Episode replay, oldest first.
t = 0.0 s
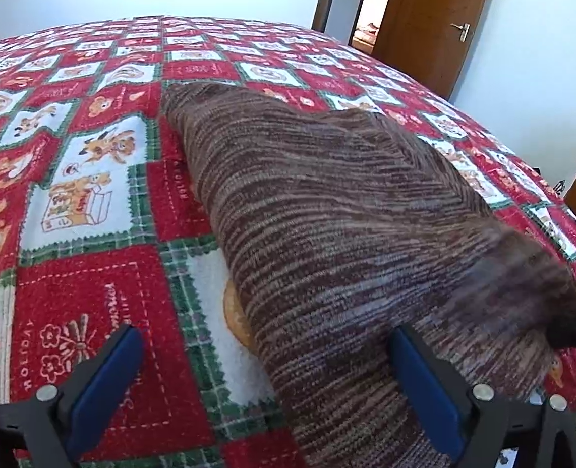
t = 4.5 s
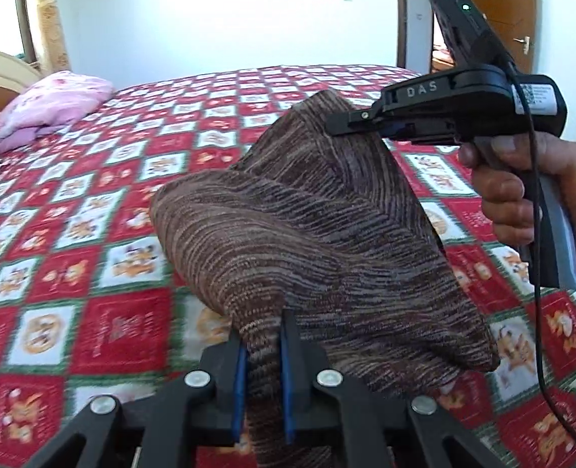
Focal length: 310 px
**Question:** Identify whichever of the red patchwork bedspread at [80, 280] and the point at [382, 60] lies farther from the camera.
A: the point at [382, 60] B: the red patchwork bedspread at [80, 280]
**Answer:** A: the point at [382, 60]

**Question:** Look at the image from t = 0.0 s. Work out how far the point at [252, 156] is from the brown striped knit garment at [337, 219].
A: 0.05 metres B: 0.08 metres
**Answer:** A: 0.05 metres

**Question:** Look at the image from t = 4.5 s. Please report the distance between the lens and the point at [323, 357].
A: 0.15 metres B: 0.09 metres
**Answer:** B: 0.09 metres

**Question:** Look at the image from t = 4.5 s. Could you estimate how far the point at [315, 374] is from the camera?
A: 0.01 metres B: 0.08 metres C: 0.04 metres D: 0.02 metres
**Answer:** B: 0.08 metres

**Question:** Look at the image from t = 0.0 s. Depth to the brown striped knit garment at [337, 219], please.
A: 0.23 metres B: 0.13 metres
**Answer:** B: 0.13 metres

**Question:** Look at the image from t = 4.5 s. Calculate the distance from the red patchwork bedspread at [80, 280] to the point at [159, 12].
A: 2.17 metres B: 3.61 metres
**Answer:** A: 2.17 metres

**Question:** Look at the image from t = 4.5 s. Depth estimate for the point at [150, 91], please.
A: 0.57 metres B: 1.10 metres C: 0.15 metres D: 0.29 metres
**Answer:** B: 1.10 metres

